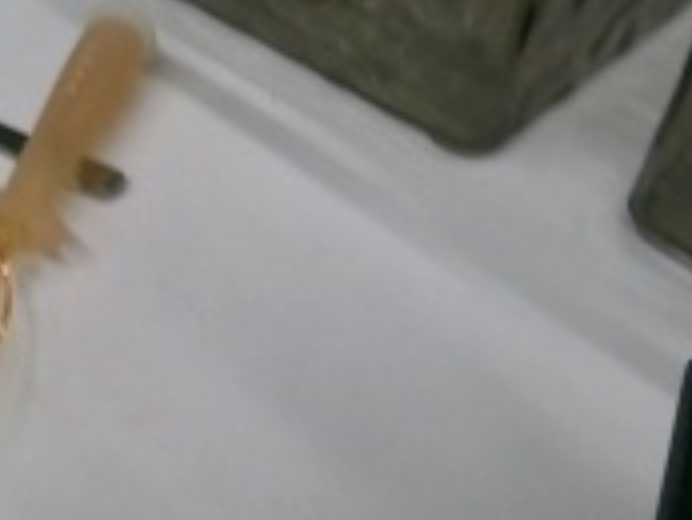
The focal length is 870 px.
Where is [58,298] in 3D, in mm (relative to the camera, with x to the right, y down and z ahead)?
(-63, 8, 185)

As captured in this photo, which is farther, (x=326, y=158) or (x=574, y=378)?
(x=326, y=158)

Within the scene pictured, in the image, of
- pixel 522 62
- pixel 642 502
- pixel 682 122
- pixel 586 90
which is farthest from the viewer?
pixel 586 90

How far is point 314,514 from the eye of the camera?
5.96 inches

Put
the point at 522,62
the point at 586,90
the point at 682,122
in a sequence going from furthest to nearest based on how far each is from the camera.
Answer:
the point at 586,90 > the point at 522,62 > the point at 682,122

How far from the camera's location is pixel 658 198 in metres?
0.20

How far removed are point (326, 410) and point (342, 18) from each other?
0.10 meters

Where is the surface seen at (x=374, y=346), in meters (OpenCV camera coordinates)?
(0.005, 0.018, 0.178)

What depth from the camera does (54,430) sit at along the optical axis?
0.530ft

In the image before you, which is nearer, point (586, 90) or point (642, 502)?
point (642, 502)

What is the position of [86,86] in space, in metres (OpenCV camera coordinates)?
(-0.066, -0.044, 0.216)

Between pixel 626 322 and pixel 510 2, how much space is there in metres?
0.07

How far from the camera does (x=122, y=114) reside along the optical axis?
23.0 cm

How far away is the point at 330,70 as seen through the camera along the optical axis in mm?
236

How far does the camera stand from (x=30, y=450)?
0.518 feet

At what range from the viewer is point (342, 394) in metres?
0.17

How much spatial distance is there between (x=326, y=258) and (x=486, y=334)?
0.125 ft

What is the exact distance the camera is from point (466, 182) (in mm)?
211

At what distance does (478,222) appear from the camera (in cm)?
20.2

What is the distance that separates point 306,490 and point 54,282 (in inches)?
3.00

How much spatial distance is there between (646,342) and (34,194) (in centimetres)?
13.3

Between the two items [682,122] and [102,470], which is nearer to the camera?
[102,470]

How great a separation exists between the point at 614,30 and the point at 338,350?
116 millimetres
